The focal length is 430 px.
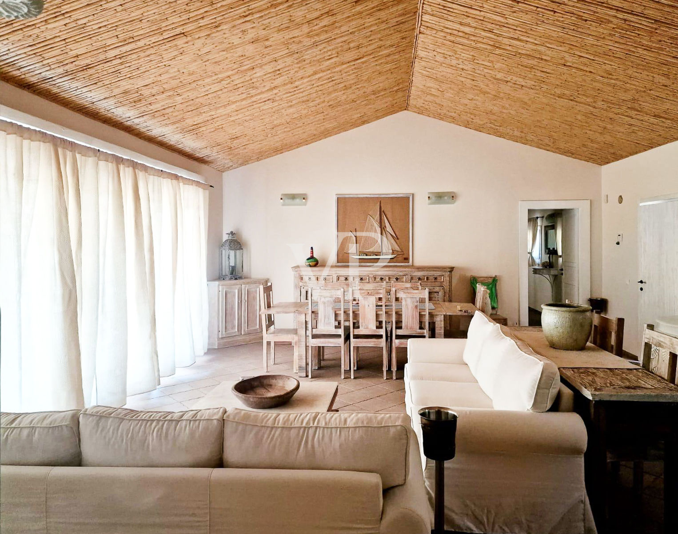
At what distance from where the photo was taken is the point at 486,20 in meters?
3.67

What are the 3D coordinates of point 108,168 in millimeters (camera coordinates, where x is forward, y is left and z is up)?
(4055, 2163, 922)

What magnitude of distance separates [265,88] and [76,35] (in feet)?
6.49

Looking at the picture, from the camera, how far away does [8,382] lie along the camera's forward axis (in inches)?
120

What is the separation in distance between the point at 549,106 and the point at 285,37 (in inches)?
121

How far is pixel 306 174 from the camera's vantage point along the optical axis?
691cm

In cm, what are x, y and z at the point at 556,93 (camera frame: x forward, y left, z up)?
(451, -227, 180)

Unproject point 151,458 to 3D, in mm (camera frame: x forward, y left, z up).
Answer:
(1414, 612, -625)

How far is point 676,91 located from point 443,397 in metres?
3.39

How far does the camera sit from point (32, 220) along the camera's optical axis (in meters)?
3.22

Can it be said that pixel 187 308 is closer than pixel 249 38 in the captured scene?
No

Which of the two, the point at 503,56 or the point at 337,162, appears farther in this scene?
the point at 337,162

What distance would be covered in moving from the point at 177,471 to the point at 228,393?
5.04 ft

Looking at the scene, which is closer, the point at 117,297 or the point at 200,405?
the point at 200,405

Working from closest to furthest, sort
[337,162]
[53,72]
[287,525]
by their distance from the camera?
[287,525]
[53,72]
[337,162]

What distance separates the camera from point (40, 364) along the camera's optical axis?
3268 millimetres

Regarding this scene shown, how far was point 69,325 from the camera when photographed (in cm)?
341

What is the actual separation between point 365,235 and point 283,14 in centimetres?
384

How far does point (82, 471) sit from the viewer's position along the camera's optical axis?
135 centimetres

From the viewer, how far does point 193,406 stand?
366cm

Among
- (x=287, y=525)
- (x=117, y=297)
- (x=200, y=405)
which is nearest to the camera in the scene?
(x=287, y=525)

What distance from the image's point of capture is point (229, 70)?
157 inches

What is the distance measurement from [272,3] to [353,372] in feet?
11.8
